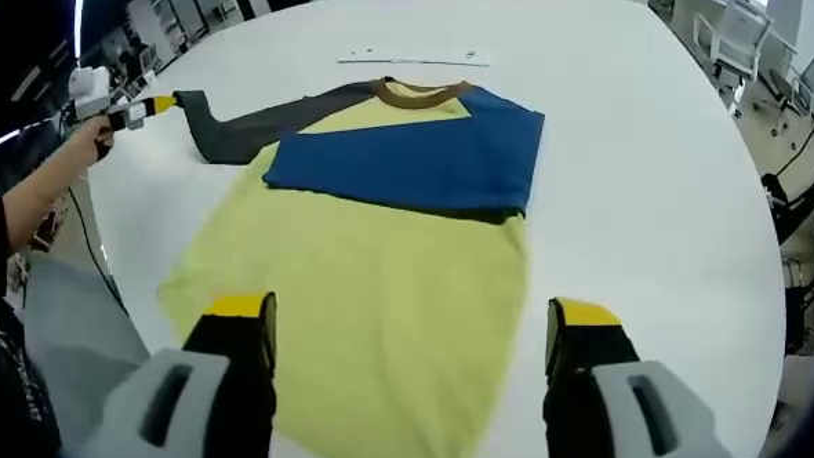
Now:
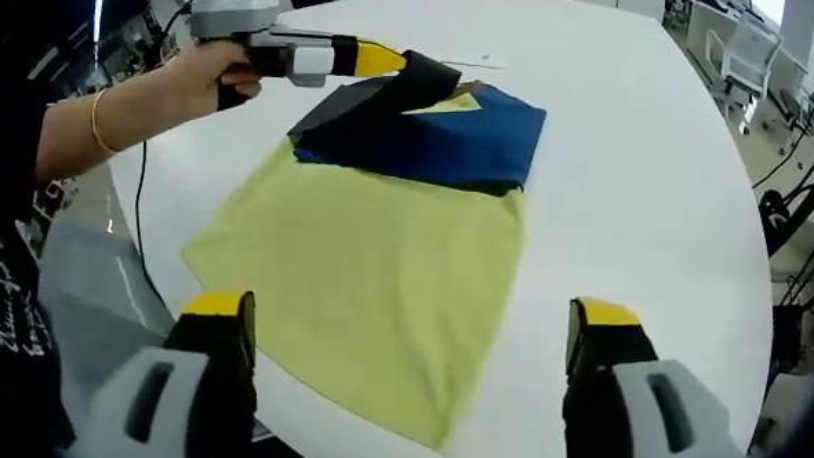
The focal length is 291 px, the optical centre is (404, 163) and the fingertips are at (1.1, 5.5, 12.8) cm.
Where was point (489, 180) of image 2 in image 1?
[485, 205]
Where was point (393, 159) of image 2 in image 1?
[377, 182]
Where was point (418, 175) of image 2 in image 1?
[406, 202]
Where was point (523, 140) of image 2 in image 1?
[520, 152]
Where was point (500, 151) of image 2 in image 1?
[495, 167]
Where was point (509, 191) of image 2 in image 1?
[509, 218]
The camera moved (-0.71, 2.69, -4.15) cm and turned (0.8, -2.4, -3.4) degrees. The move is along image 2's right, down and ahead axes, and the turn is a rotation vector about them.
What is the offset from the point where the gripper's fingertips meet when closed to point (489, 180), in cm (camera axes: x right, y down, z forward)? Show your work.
Match in image 1: (485, 205)
Lens distortion: small
With the camera's turn undone = (485, 205) rotated by (-0.8, 2.4, 3.4) degrees = (496, 215)
Parallax in y = 215 - 180 = 35 px
Pixels from centre = 215 - 163 = 52 px
Depth = (focal length * move down - pixels from centre * move ahead) / parallax = (291 * 2.69 - 52 * (-4.15)) / 35 = (782.79 - (-215.8)) / 35 = 998.59 / 35 = 28.5 cm
Right of the camera: about 8.5 cm
Down from the camera: about 1.7 cm
From the fingertips = (right, down, depth) - fingertips = (8.5, 1.7, 28.5) - (1.1, 5.5, 12.8) = (7.4, -3.8, 15.7) cm
Between the fingers? no
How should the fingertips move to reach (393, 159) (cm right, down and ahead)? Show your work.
Match in image 1: (377, 182)
Lens distortion: small
With the camera's turn undone = (377, 182) rotated by (-0.8, 2.4, 3.4) degrees = (388, 185)
Parallax in y = 185 - 159 = 26 px
Pixels from centre = 185 - 163 = 22 px
Depth = (focal length * move down - pixels from centre * move ahead) / parallax = (291 * 2.69 - 22 * (-4.15)) / 26 = (782.79 - (-91.3)) / 26 = 874.09 / 26 = 33.6 cm
Right of the camera = (x - centre x) * depth / focal length = (393 - 404) * 33.6 / 291 = -1.3 cm
Down from the camera = (y - centre y) * depth / focal length = (159 - 163) * 33.6 / 291 = -0.5 cm
From the fingertips = (right, down, depth) - fingertips = (-1.3, -0.5, 33.6) - (1.1, 5.5, 12.8) = (-2.4, -6.0, 20.8) cm
Between the fingers? no
